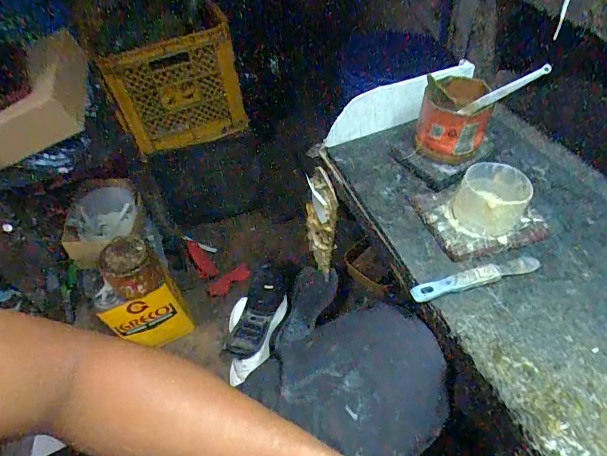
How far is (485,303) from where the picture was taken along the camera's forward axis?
382mm

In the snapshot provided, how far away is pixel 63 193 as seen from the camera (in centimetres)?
81.9

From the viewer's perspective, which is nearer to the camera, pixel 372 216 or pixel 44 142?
pixel 372 216

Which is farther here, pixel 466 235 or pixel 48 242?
pixel 48 242

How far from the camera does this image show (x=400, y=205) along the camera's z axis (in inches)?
18.29

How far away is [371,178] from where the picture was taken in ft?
1.643

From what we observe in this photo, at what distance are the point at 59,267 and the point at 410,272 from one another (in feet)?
2.748

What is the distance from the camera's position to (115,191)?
94.4cm

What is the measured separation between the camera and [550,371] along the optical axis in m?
0.336

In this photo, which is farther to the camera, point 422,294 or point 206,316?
point 206,316

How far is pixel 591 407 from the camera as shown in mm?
314

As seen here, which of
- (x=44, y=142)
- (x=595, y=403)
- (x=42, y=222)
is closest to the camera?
(x=595, y=403)

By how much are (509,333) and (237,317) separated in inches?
30.11

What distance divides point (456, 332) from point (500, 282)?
74 mm

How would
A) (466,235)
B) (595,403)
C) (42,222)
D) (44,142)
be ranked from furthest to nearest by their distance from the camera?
(42,222) → (44,142) → (466,235) → (595,403)

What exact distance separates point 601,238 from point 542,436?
235 mm

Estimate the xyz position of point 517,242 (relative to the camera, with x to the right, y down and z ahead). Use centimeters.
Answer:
(22.5, 1.6, 42.1)

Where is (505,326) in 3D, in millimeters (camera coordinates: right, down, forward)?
(185, 90, 366)

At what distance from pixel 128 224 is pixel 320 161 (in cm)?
67.9

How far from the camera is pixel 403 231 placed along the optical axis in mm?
450

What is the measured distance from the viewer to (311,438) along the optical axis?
0.314 meters

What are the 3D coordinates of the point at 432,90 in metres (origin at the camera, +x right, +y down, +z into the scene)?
(0.145, -0.154, 0.449)

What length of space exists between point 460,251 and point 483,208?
5.1cm
